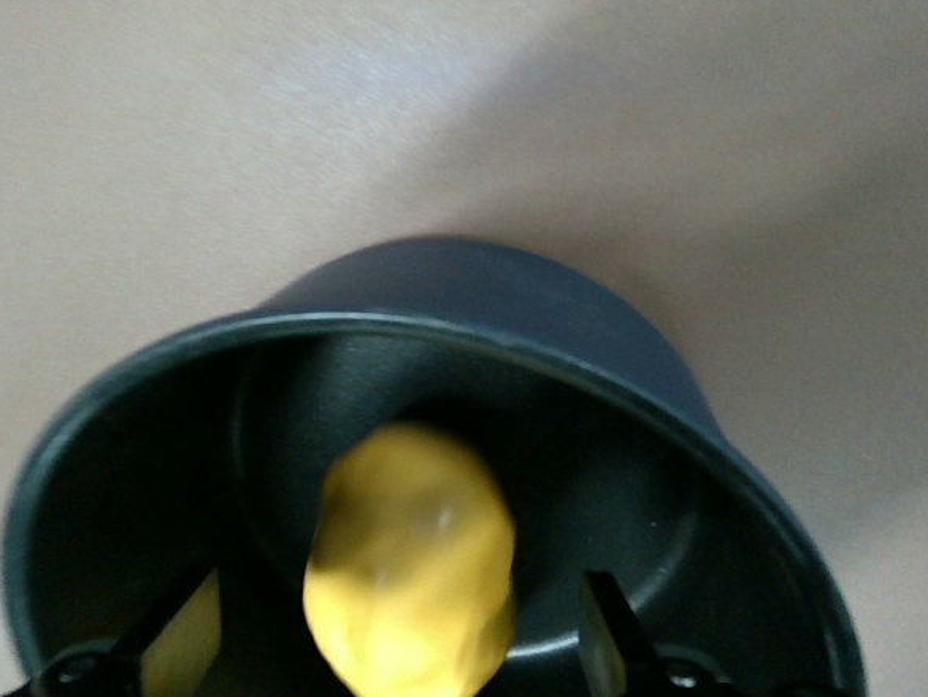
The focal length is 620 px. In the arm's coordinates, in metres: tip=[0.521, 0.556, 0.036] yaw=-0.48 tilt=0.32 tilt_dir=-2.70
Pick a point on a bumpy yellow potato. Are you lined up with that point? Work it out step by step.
Bumpy yellow potato: pixel (410, 591)
Spot straight below the gripper: (404, 583)
Offset right in the image ~ 0.005 m
Offset up in the image ~ 0.009 m
Image right, in the arm's axes = (cos(yaw), sin(yaw)) = (cos(-0.48), sin(-0.48)) = (0.887, -0.462)
Image up, in the arm's axes = (-sin(yaw), cos(yaw)) = (0.462, 0.887)
Move = offset right * image right + offset up * image up = 0.005 * (0.887, -0.462) + 0.009 * (0.462, 0.887) = (0.009, 0.006) m
New position = tip + move = (0.521, 0.556) + (0.009, 0.006) = (0.530, 0.562) m
Distance to move = sqrt(0.009**2 + 0.006**2) = 0.011 m
Lined up (within 0.02 m)? 0.011 < 0.02, so yes
